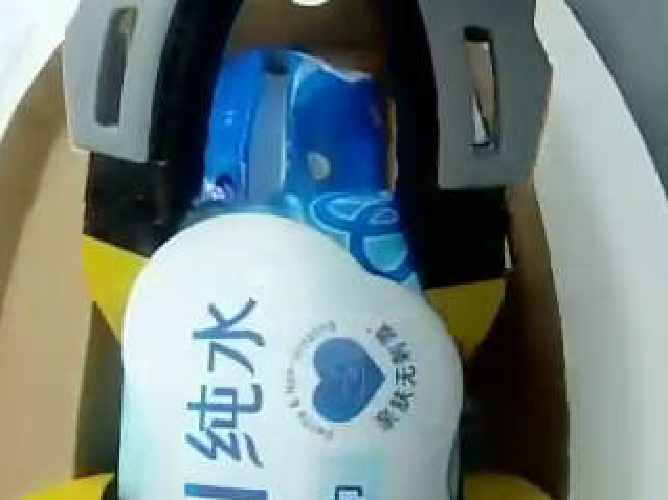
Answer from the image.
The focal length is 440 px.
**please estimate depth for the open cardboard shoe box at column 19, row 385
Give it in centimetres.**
Roughly 19.8 cm.

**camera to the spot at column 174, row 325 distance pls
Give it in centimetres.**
I'd say 9.2 cm.

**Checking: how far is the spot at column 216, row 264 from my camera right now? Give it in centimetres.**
Roughly 9.6 cm from the viewpoint.

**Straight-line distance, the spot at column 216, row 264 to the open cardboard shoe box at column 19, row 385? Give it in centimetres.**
Close to 19.7 cm.

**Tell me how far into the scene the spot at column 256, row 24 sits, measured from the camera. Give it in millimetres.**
220 mm.

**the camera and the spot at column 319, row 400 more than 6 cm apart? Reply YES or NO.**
YES

